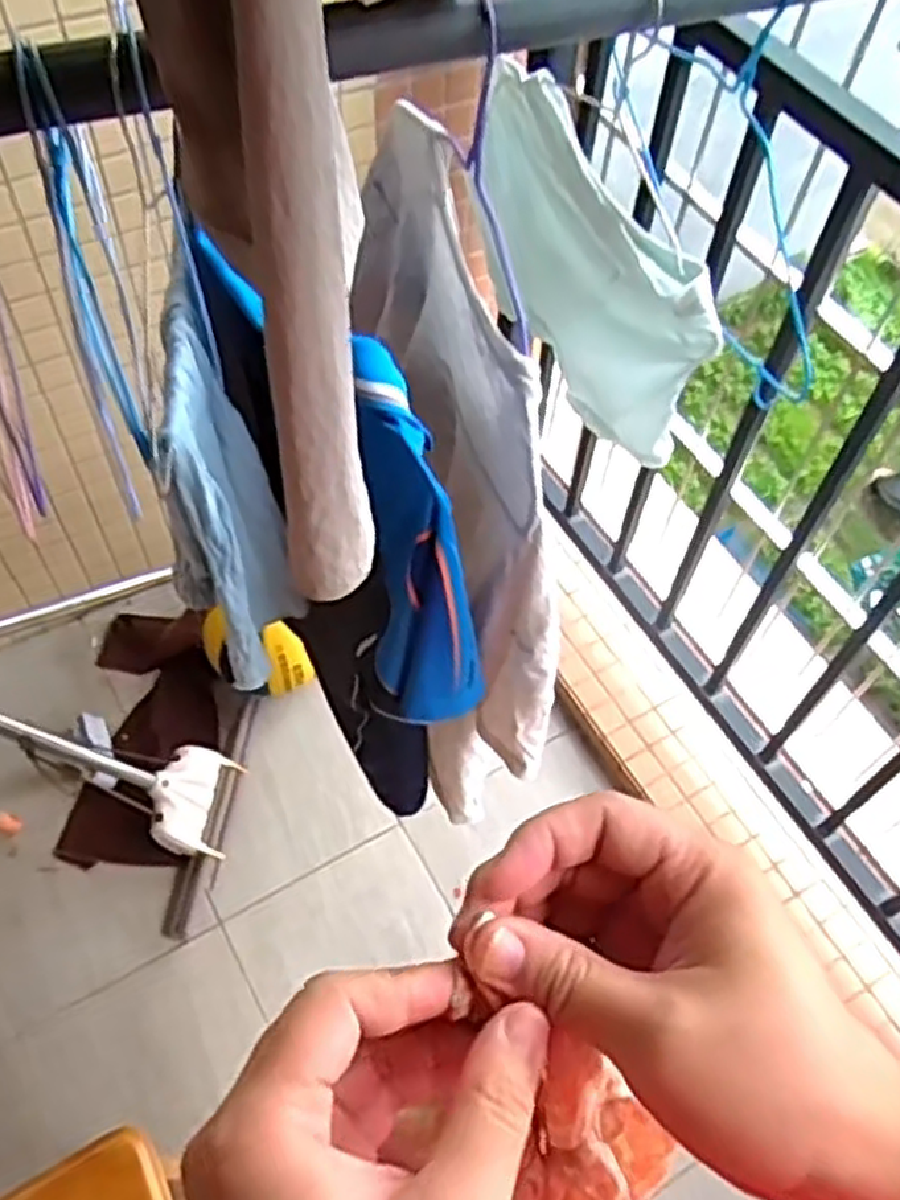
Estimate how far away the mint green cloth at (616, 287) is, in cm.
73.3
